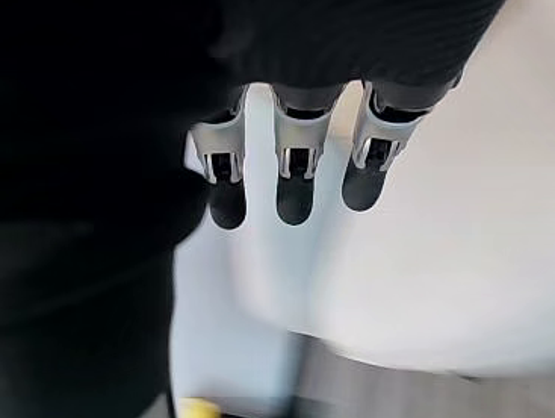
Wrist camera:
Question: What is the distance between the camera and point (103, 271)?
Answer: Somewhere near 5.5 cm.

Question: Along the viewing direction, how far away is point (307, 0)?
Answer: I'd estimate 6.3 cm.

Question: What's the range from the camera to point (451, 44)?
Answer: 7.4 cm from the camera.

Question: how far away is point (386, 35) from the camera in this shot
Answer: It's roughly 7.0 cm from the lens.

